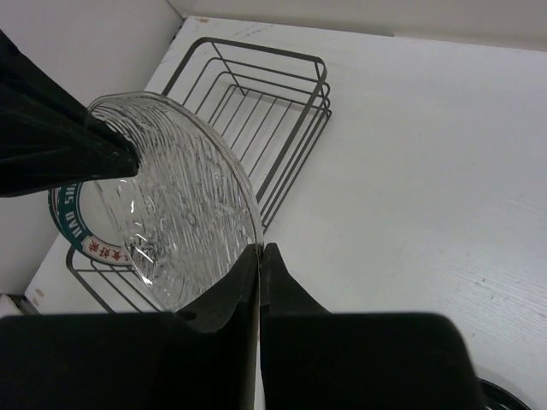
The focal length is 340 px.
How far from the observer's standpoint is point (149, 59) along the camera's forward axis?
0.772m

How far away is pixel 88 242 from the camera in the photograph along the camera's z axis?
0.449m

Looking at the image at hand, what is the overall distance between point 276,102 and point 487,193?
339 mm

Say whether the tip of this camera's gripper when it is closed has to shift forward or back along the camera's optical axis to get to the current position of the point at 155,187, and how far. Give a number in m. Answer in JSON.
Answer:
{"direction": "forward", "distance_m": 0.040}

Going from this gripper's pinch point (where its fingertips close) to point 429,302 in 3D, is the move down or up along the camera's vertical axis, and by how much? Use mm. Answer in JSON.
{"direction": "down", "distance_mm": 88}

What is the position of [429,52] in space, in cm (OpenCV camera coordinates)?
(21.8, -22.0, 47.3)

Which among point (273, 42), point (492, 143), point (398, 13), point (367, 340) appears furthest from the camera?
point (273, 42)

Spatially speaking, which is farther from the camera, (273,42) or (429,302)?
(273,42)

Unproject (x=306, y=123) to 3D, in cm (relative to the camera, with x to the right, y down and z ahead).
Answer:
(4.8, -13.0, 52.3)

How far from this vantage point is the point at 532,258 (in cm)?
35.0

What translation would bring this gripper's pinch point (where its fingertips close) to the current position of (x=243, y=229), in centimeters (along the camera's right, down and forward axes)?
(-1.0, -0.9, 1.6)

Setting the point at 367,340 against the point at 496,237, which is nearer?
the point at 367,340

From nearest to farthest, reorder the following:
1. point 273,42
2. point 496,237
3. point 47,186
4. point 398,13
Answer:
1. point 47,186
2. point 496,237
3. point 398,13
4. point 273,42

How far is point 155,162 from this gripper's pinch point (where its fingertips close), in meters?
0.082

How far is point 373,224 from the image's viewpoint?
0.431 meters

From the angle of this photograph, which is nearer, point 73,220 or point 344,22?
point 73,220

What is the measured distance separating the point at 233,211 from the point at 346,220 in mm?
306

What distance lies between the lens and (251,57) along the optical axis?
620mm

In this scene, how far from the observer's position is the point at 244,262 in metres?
0.116

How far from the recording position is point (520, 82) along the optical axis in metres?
0.409

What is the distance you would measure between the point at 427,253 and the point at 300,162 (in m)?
0.217

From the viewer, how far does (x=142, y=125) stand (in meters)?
0.179

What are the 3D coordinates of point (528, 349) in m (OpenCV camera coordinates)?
(0.249, 0.140, 0.328)

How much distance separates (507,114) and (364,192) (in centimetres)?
19.2

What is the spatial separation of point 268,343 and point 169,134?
0.509 ft

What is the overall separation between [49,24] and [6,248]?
0.445 metres

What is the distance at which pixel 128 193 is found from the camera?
0.203 m
